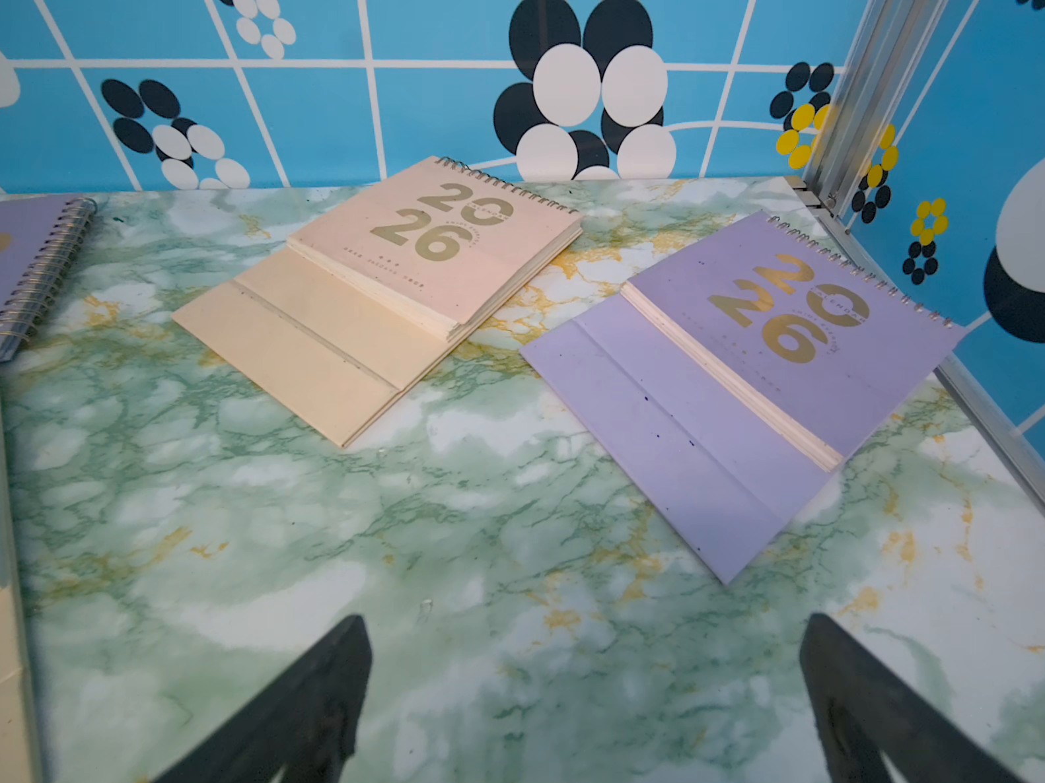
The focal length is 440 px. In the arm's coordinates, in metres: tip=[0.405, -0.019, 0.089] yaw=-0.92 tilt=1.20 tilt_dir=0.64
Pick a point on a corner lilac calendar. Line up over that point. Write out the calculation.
Corner lilac calendar: pixel (773, 344)
Where the gripper would land: (564, 707)
Offset right in the picture: about 0.114 m
Offset up in the picture: about 0.162 m
Picture right, in the arm's axes = (cos(yaw), sin(yaw)) = (cos(-0.92), sin(-0.92)) = (0.606, -0.796)
Picture up, in the arm's axes = (-sin(yaw), cos(yaw)) = (0.796, 0.606)
Move = offset right * picture right + offset up * picture up = 0.114 * (0.606, -0.796) + 0.162 * (0.796, 0.606) = (0.198, 0.007) m
Target = tip + move = (0.405, -0.019) + (0.198, 0.007) = (0.603, -0.012) m
Distance to move = sqrt(0.198^2 + 0.007^2) = 0.198 m
Lined up already (within 0.02 m)? 0.198 >= 0.02, so no
